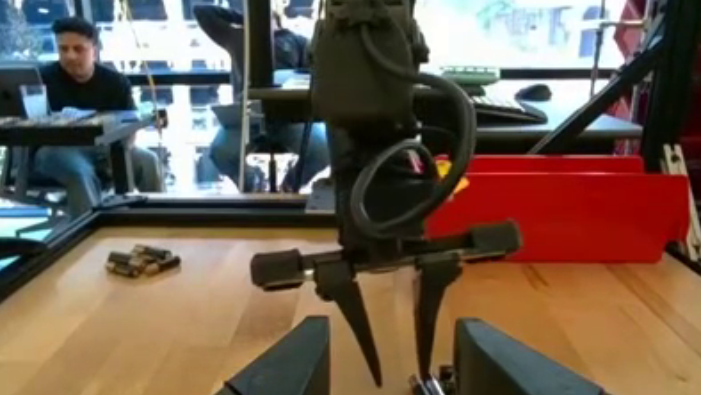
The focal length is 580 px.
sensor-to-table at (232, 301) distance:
54cm.
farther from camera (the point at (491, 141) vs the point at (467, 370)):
The point at (491, 141).
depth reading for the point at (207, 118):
341cm.
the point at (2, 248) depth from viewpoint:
59cm.
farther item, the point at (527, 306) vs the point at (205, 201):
The point at (205, 201).
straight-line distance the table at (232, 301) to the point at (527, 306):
28cm.
